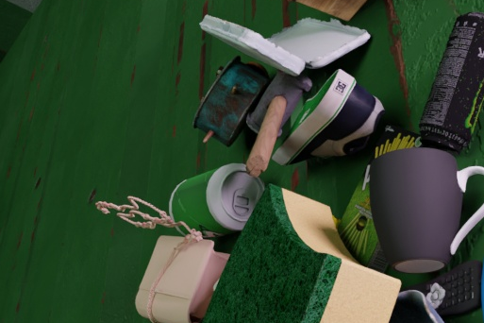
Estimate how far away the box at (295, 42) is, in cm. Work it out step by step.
Edges: (202, 30), (370, 34)
Actual size ≈ 22.2 cm
Size in the image = √((370 - 202)² + (34 - 30)²) = 168 px
Focal length ≈ 870 px
Distance = focal length × actual size / size in the image = 870 × 22.2 / 168 = 115.0 cm
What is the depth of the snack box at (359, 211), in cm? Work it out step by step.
Edges: (393, 126), (357, 261)
Actual size ≈ 14.6 cm
Size in the image = √((393 - 357)² + (261 - 126)²) = 140 px
Distance = focal length × actual size / size in the image = 870 × 14.6 / 140 = 90.7 cm
